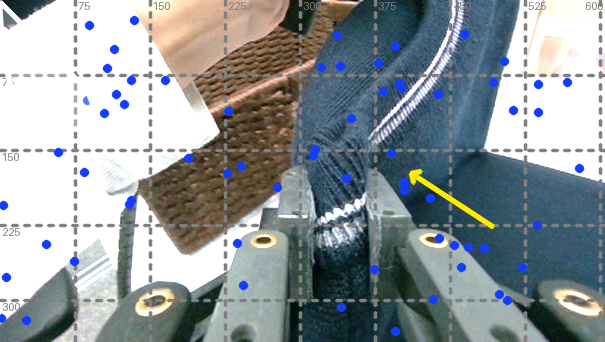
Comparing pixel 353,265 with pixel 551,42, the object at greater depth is pixel 551,42.
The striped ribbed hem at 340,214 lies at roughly 9 cm from the camera.
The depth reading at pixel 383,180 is 10 cm.
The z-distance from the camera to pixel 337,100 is 12 cm.
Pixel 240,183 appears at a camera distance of 29 cm.
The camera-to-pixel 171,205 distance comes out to 26 cm.
